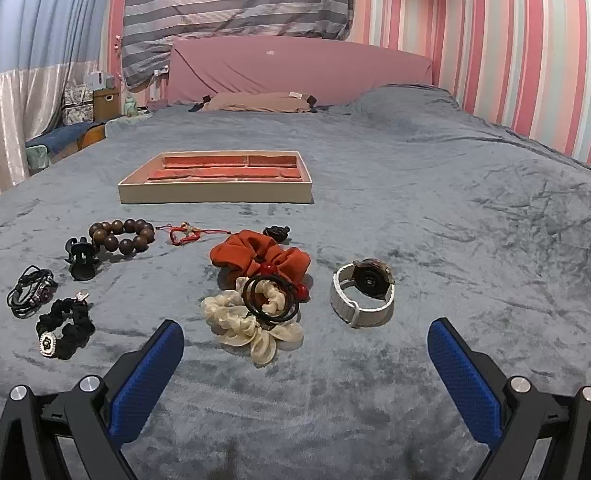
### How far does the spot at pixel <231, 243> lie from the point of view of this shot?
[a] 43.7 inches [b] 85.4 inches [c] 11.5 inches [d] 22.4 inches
[c] 11.5 inches

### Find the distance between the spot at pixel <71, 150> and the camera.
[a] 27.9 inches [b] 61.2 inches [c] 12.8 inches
[b] 61.2 inches

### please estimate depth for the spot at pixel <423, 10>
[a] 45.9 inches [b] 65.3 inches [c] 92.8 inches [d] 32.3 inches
[b] 65.3 inches

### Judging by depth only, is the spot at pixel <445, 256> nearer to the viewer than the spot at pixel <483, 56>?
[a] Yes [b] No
[a] Yes

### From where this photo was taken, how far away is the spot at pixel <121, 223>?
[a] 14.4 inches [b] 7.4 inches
[a] 14.4 inches

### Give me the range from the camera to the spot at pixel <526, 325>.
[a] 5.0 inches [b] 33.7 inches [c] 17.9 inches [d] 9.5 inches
[d] 9.5 inches

